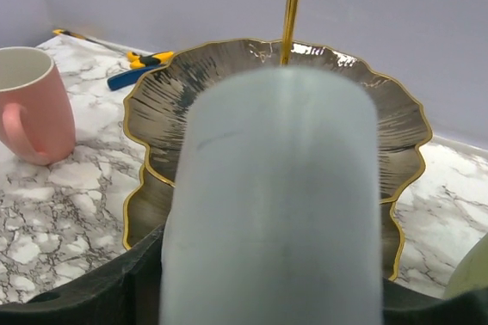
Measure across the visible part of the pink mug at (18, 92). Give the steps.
Physical size ≈ 12.1 cm
Edges: (5, 48), (40, 164)
Apparent size = √((40 - 5)² + (164 - 48)²) = 121 px
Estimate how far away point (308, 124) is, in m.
0.090
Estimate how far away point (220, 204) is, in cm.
8.7
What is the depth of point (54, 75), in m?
0.324
